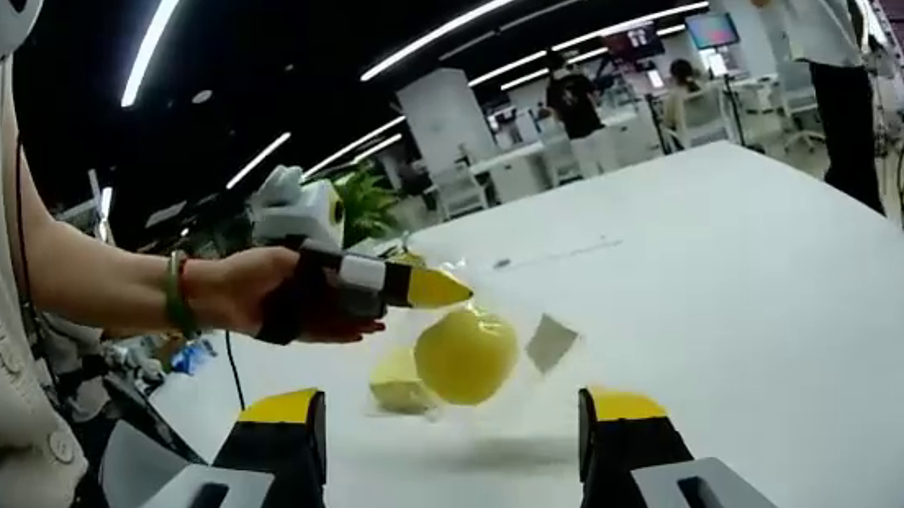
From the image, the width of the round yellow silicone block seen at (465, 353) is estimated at 7.0 cm.
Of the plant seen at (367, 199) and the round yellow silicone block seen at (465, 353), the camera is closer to the round yellow silicone block.
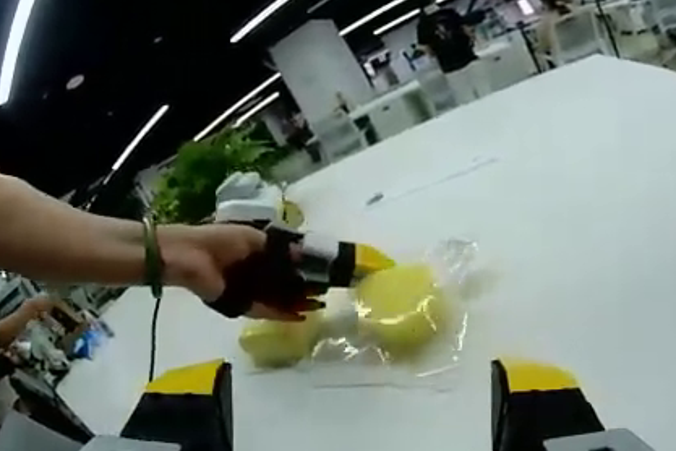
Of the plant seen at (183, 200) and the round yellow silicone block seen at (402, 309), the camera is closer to the round yellow silicone block.
